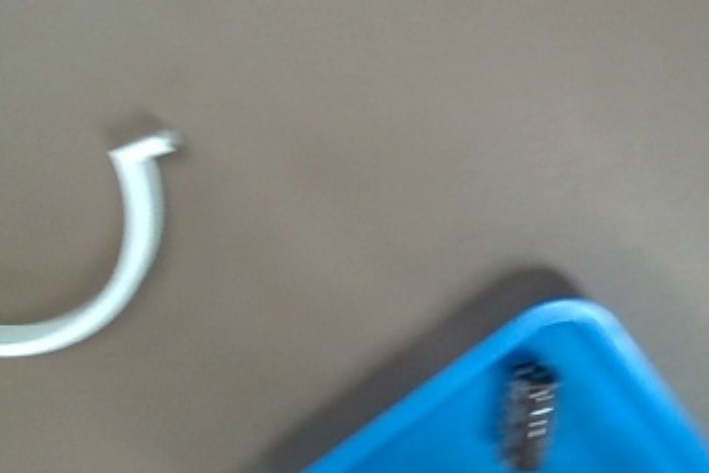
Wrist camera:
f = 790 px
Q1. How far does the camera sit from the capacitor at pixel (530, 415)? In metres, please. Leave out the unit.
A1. 0.452

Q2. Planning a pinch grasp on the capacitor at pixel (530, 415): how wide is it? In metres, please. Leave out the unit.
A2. 0.031

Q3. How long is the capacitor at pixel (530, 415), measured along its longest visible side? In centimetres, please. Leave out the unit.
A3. 6.6

